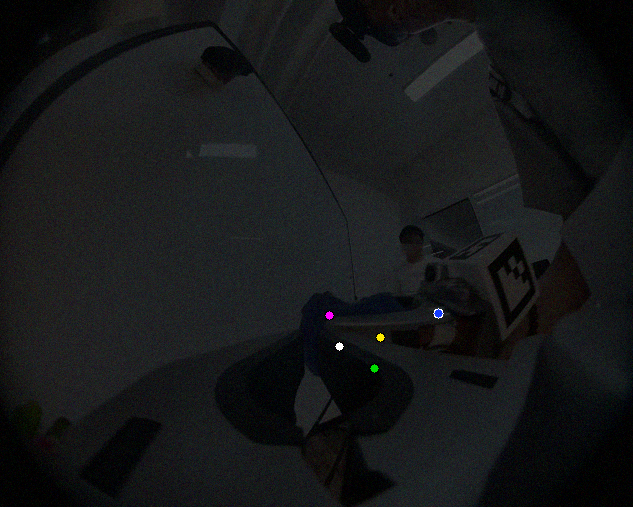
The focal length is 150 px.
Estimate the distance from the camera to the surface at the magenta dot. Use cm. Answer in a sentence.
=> Relative to the camera, the surface at the magenta dot sits at a depth of 11.9 cm.
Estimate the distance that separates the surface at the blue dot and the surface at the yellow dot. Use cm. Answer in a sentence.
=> As the crow flies, the surface at the blue dot to the surface at the yellow dot is 4.7 cm.
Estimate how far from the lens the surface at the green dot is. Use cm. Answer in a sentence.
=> The surface at the green dot appears at a camera distance of 4.4 cm.
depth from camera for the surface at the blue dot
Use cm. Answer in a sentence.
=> The surface at the blue dot is at a depth of 8.9 cm.
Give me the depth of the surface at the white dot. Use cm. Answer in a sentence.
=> From the viewpoint of this photo, the surface at the white dot is 6.2 cm away.
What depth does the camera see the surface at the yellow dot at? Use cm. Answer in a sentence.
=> The surface at the yellow dot sits 9.4 cm from the camera.
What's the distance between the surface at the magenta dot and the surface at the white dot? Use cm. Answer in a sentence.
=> distance from the surface at the magenta dot to the surface at the white dot is roughly 5.8 cm
